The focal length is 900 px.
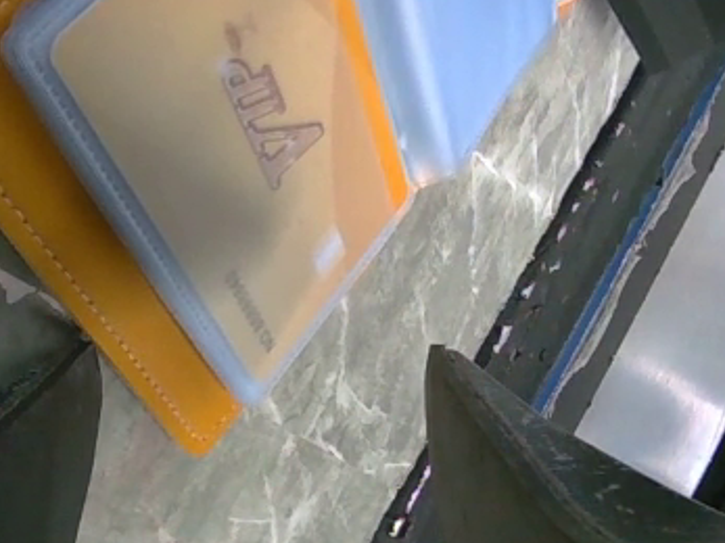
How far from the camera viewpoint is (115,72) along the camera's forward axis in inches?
4.72

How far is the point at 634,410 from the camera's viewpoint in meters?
0.476

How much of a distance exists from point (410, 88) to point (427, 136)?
1.4 centimetres

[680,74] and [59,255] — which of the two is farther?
[680,74]

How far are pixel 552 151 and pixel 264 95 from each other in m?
0.149

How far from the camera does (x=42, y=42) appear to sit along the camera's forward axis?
109 mm

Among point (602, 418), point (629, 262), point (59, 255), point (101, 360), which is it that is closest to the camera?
point (59, 255)

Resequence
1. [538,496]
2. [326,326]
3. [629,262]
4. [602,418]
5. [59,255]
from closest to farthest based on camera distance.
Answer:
1. [538,496]
2. [59,255]
3. [326,326]
4. [629,262]
5. [602,418]

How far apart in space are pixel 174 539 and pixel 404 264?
8.6 centimetres

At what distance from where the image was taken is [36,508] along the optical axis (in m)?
0.112

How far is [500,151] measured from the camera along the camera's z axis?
0.249 meters

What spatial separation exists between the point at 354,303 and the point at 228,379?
54 millimetres

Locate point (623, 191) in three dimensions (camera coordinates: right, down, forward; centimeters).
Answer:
(9.5, -3.0, 33.7)

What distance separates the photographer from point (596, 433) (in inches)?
16.82

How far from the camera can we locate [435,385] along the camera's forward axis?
13.7 cm

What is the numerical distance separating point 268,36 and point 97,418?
6.8 centimetres

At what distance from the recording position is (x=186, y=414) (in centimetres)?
17.0

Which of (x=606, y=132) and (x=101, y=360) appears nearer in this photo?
(x=101, y=360)

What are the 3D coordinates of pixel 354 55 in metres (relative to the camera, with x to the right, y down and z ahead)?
(-0.002, -0.039, 0.162)

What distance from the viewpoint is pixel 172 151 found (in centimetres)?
13.4

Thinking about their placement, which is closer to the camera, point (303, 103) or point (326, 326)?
point (303, 103)

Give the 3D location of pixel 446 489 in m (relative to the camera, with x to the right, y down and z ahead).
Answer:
(0.011, 0.030, 0.128)
